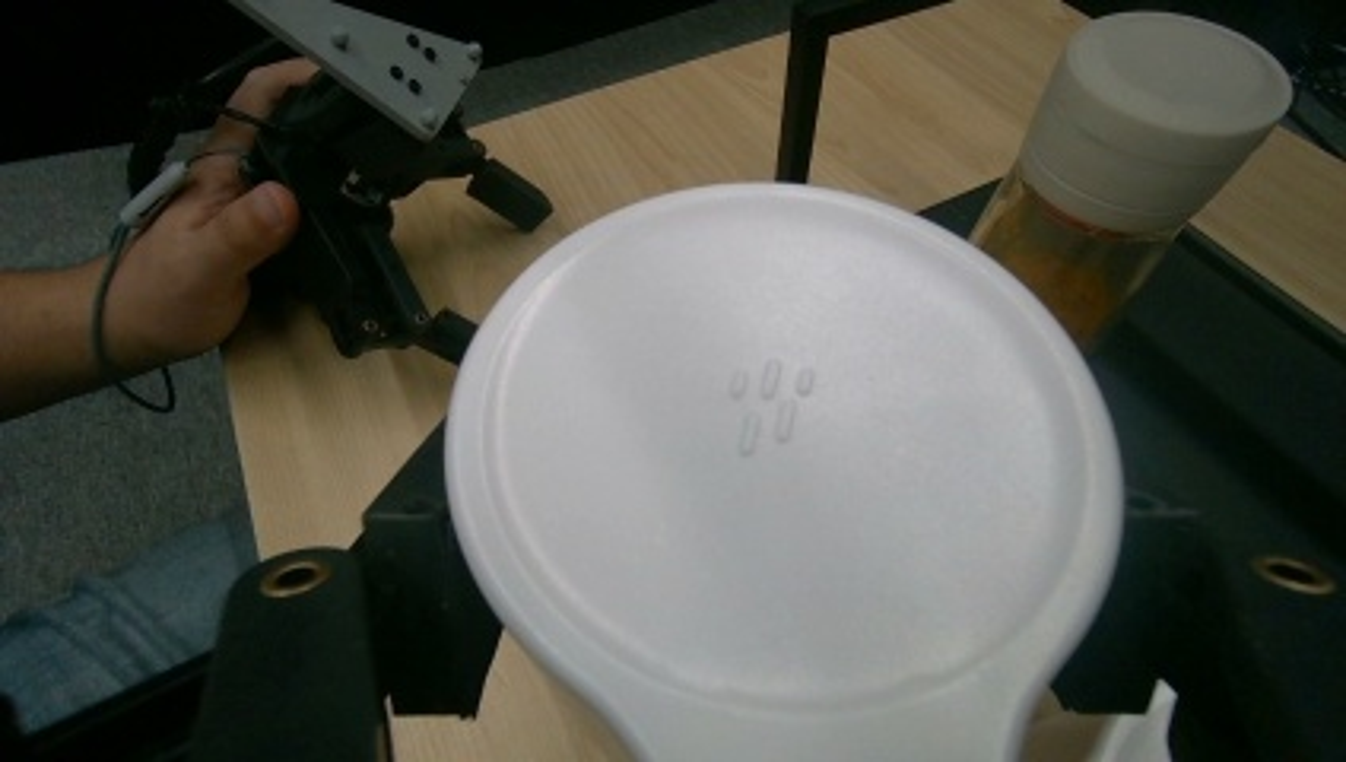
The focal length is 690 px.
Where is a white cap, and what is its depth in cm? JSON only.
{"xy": [1166, 100], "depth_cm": 17.8}
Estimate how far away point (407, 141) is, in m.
0.260
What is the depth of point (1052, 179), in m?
0.204
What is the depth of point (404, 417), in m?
0.304
